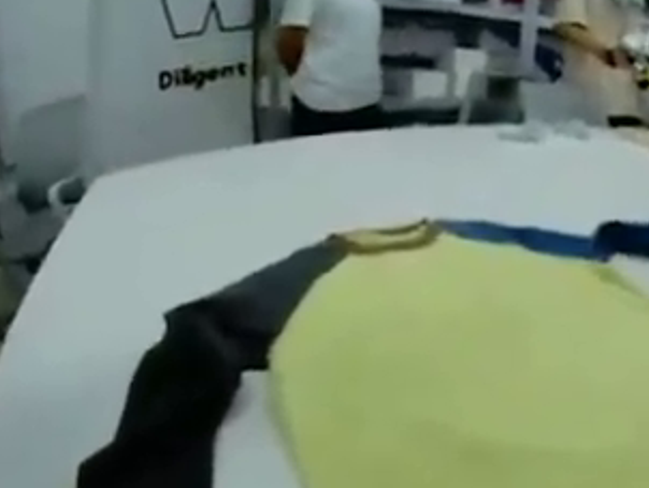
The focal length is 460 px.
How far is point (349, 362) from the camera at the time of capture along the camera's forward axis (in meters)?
0.324

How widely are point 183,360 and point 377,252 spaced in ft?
0.828

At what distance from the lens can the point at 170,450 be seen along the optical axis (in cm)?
25.3

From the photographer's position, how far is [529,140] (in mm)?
1088

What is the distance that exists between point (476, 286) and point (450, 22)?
9.814ft

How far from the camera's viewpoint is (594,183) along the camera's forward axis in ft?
2.410

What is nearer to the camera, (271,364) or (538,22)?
(271,364)

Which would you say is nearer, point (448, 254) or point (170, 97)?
point (448, 254)

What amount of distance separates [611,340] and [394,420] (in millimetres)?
196

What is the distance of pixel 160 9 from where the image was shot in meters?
2.281

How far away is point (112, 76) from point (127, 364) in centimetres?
249.3

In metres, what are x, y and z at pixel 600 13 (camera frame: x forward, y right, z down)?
(1.382, 0.970, -0.949)

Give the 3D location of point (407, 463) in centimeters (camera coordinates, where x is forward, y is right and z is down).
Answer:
(23.4, 4.2, 12.3)

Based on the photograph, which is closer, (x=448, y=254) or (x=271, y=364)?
(x=271, y=364)

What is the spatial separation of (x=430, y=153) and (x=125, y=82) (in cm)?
214.2

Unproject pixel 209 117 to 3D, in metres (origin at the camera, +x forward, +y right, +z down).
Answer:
(2.610, -0.717, -0.747)

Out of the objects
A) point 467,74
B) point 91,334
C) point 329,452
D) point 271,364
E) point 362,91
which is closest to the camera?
point 329,452

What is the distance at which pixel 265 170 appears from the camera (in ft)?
2.888

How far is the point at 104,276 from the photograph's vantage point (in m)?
0.518

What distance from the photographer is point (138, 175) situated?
0.983 m

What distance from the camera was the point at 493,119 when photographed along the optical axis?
2028 millimetres

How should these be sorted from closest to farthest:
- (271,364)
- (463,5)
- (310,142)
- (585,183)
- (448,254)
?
(271,364)
(448,254)
(585,183)
(310,142)
(463,5)

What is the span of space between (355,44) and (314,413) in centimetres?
157.1
